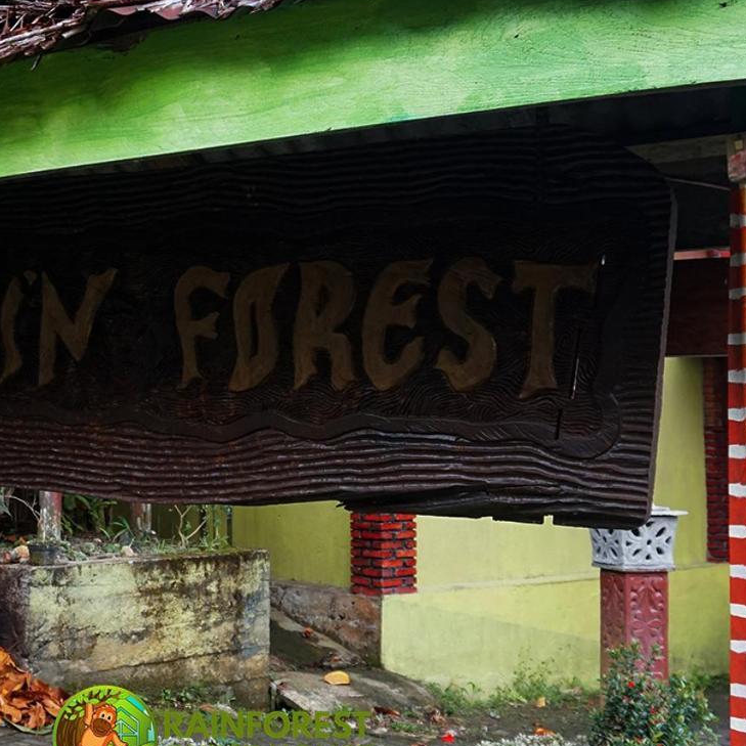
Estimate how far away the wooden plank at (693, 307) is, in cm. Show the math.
Endpoints: (698, 259), (697, 357)
Real span ≈ 24.8 cm
Apparent span = √((698 − 697)² + (357 − 259)²) = 98 px
Focal length ≈ 1120 px
Distance from the camera = focal length × real span ÷ apparent span = 1120 × 24.8 ÷ 98 = 283.4 cm
